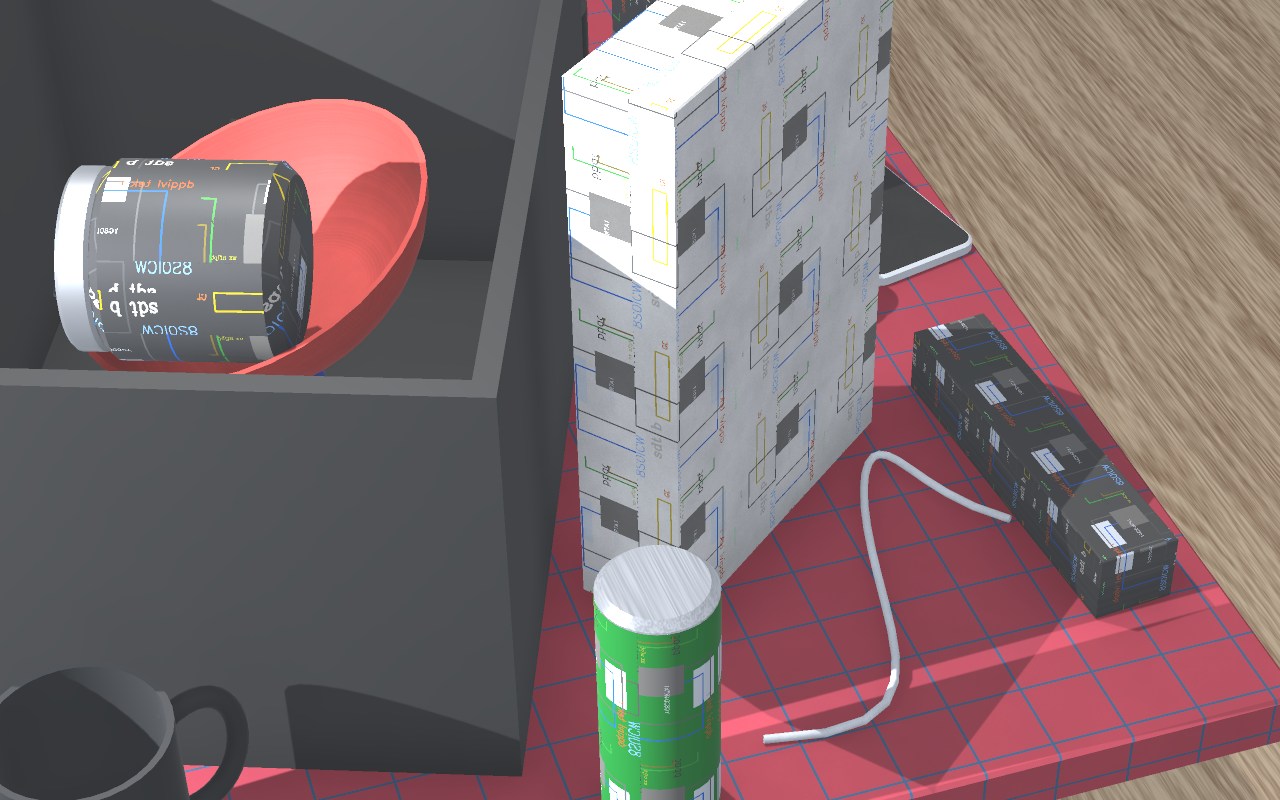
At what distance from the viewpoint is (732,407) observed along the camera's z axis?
1186 millimetres

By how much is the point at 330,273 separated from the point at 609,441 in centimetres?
16.0

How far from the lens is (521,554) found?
44.33 inches

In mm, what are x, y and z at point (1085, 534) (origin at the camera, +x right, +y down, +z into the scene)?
(212, 64, 1216)

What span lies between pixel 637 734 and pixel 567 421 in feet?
0.972

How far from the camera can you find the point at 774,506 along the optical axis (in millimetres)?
1269

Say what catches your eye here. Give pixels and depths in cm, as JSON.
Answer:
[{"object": "mug", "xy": [108, 736], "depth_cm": 109.5}]

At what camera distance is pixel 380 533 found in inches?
41.90

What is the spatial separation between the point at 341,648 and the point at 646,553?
5.69 inches

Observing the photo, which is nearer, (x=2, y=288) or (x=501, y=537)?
(x=501, y=537)

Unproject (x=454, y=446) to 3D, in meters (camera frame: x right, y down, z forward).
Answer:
(-0.075, 0.019, 1.032)

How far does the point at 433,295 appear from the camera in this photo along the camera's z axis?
1431 millimetres

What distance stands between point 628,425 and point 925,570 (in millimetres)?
187

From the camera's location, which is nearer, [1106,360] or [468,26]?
[468,26]

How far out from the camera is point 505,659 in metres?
1.106

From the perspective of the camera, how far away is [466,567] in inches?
42.26

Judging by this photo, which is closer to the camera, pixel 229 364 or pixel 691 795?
pixel 691 795

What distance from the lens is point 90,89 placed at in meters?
1.399
